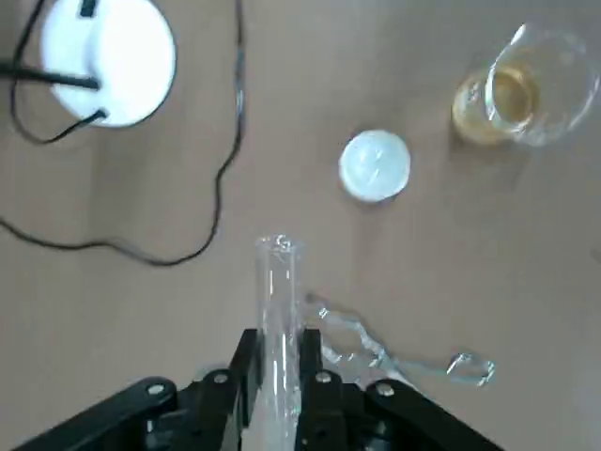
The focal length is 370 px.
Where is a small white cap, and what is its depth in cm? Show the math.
Location: (374, 166)
Edge pixels: (339, 165), (409, 165)
Size in pixels = 409 - 339 = 70 px
Actual size: about 6.9 cm
Depth = focal length * actual size / size in pixels = 370 * 6.9 / 70 = 36.5 cm
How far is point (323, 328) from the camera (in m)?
0.418
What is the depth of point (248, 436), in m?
0.451
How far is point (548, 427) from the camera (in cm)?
41.8
